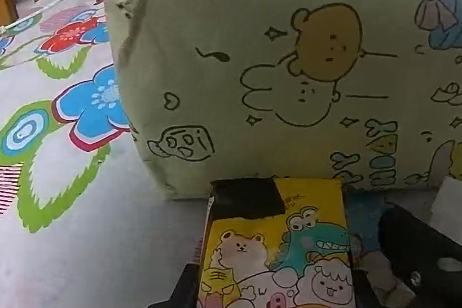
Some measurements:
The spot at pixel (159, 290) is 0.0 in above the table.
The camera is 4.8 in above the table.
